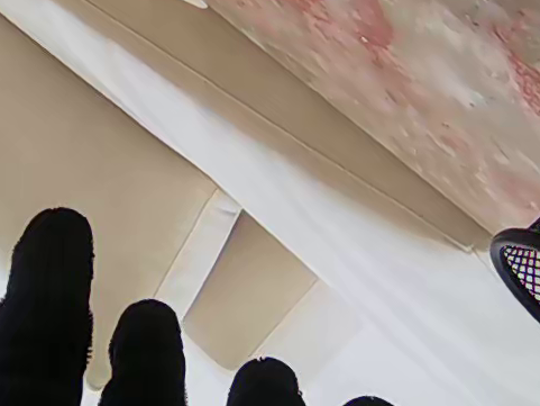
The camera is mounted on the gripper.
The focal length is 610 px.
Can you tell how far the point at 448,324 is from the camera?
approximately 21.9 inches

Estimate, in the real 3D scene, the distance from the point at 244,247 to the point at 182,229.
approximately 2.4 inches

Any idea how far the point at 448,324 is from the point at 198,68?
approximately 13.0 inches

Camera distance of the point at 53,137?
approximately 24.6 inches

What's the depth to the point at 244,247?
approximately 23.0 inches

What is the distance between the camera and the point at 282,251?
approximately 23.0 inches

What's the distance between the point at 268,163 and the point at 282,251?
approximately 3.3 inches

